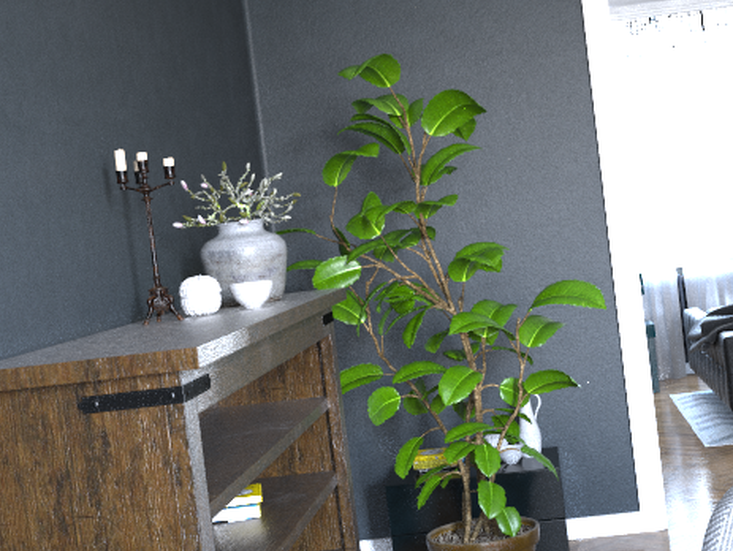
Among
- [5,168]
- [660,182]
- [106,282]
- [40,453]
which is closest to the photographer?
[40,453]

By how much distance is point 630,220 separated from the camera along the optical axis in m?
5.58

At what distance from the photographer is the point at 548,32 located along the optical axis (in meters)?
5.59

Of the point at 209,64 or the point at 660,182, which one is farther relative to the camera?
the point at 660,182

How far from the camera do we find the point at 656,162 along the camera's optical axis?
9994 mm

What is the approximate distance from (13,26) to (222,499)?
1137 millimetres

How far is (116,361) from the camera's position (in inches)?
98.8

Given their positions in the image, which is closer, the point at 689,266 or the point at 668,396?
the point at 668,396

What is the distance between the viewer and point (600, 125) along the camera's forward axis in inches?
218

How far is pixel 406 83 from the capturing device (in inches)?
223

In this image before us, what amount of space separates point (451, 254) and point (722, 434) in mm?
2631

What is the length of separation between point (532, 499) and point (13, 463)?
2.90m

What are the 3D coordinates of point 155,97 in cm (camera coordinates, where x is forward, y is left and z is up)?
(424, 63, 53)

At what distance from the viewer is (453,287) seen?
224 inches

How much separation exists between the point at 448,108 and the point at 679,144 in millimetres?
5881

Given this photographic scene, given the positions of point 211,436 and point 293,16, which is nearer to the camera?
point 211,436

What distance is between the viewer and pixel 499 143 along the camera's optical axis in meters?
5.63

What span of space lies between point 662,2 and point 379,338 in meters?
2.13

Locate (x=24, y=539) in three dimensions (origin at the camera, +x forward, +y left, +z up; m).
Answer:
(2.59, 0.61, -0.48)

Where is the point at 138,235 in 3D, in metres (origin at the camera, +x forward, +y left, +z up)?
(3.89, 0.62, 0.11)

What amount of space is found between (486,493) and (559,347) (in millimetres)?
1339

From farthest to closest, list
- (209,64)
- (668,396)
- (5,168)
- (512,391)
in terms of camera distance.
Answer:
1. (668,396)
2. (209,64)
3. (512,391)
4. (5,168)

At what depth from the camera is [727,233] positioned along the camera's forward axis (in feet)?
32.6
